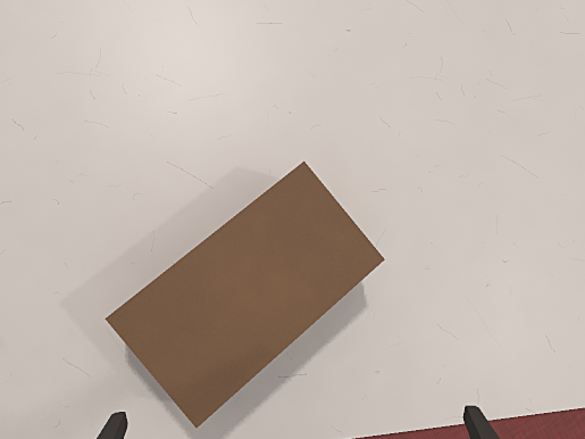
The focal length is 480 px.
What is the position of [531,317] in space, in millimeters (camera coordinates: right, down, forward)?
(122, 50, 242)

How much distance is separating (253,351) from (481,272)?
12.8 centimetres

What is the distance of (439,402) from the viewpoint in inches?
8.96

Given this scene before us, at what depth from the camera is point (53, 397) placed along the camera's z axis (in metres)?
0.201

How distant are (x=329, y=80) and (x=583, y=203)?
152 mm

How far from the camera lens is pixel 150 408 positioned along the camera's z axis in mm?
206

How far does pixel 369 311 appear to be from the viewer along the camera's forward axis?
0.750 ft

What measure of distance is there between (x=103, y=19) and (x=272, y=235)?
0.135m

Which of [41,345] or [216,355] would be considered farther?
[41,345]

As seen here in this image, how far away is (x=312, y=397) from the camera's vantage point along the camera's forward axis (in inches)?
8.59

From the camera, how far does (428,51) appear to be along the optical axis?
25.4 centimetres

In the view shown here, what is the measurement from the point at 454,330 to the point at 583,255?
0.278 feet

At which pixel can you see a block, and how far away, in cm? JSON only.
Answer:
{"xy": [245, 293], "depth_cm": 18.4}

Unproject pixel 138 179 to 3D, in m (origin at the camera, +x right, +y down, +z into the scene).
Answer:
(-0.071, -0.018, 0.220)

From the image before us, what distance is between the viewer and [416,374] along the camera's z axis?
8.96 inches

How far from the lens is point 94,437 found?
0.660 ft
